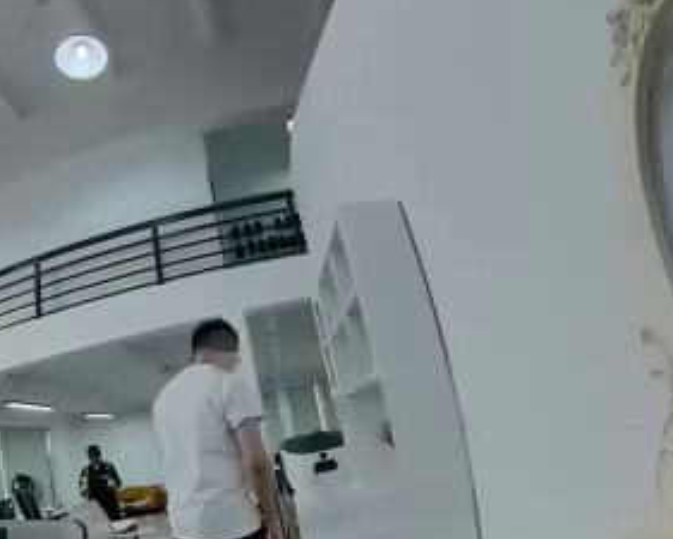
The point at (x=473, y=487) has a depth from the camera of 1.09 metres.
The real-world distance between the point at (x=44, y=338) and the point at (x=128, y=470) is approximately 2.85 metres.
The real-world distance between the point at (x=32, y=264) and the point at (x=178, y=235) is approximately 1.95 metres.
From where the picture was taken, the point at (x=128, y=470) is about 4.53 metres away.
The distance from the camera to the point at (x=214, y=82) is 4.73 metres.
